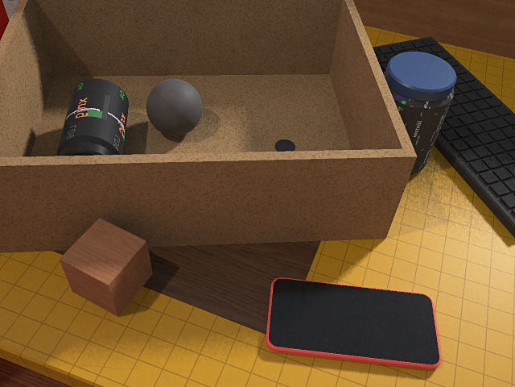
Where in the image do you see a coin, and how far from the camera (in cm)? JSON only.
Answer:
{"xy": [284, 145], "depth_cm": 63.2}

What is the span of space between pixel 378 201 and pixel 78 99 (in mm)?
342

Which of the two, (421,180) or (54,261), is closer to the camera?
(54,261)

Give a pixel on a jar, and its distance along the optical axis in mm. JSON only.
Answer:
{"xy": [95, 120], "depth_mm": 551}

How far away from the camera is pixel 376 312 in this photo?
1.576 feet

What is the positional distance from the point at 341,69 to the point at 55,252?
40.9 centimetres

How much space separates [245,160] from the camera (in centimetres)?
44.8

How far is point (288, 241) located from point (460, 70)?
0.393m

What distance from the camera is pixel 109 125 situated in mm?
558

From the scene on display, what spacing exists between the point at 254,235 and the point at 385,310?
145mm

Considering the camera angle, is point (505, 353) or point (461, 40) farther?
point (461, 40)

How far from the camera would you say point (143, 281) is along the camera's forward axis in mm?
494

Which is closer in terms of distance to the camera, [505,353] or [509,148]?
[505,353]

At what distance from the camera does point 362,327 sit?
1.539 feet

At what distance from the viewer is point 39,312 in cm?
47.4

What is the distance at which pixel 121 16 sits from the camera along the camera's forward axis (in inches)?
25.56

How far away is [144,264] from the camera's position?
0.481 m

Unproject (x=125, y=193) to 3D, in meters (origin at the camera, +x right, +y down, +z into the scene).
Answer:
(-0.119, 0.000, 0.466)

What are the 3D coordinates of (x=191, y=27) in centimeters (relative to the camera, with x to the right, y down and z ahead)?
(-8.4, -21.3, 66.8)
